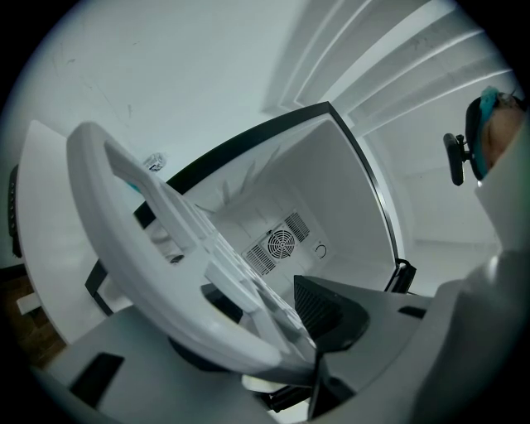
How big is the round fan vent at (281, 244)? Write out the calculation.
True span ~ 8.2 cm
Opposite edges: (281, 230), (281, 258)
Apparent span = 258 - 230 = 28 px
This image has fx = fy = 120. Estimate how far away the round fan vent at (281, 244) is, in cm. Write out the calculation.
Distance = focal length * true span / apparent span = 120 * 8.2 / 28 = 35.1 cm
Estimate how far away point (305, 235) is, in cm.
37.1
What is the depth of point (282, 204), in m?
0.351
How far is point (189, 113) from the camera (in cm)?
40.6
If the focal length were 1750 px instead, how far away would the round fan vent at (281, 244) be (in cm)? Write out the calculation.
Distance = focal length * true span / apparent span = 1750 * 8.2 / 28 = 512.5 cm
